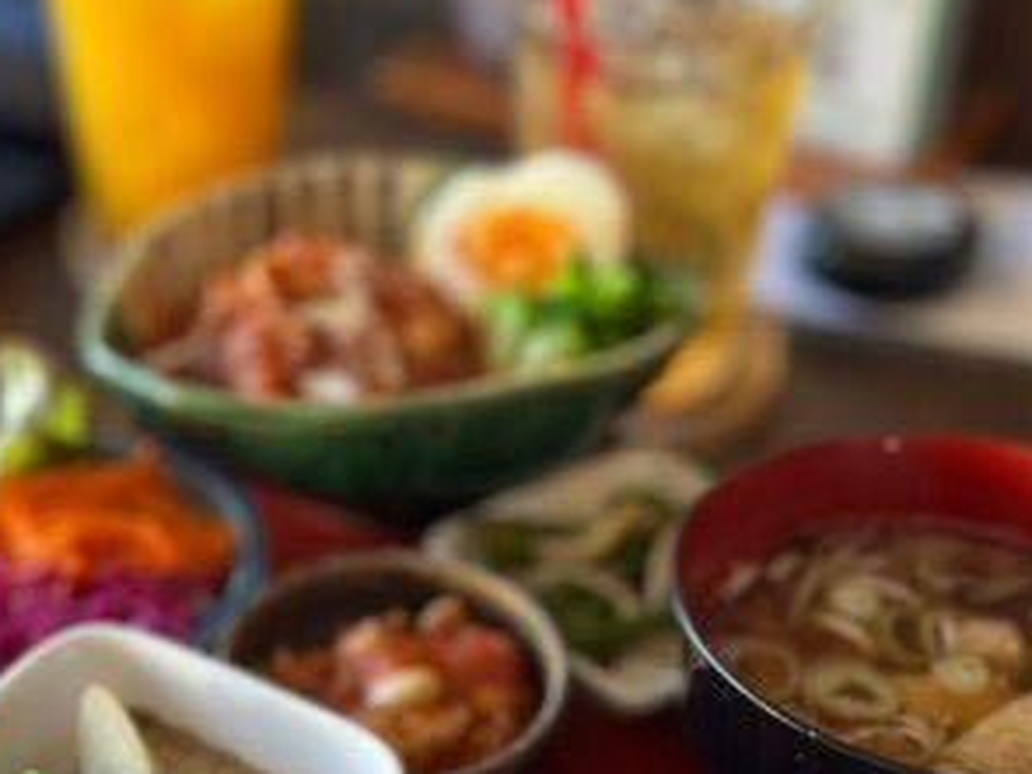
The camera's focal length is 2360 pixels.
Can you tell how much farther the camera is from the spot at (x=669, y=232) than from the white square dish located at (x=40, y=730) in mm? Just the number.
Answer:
145
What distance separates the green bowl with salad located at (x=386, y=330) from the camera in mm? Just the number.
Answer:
558
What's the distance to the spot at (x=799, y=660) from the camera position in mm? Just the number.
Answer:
471
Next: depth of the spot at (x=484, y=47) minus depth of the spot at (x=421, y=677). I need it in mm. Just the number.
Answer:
306
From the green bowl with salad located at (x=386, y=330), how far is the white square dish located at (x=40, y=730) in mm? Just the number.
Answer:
145
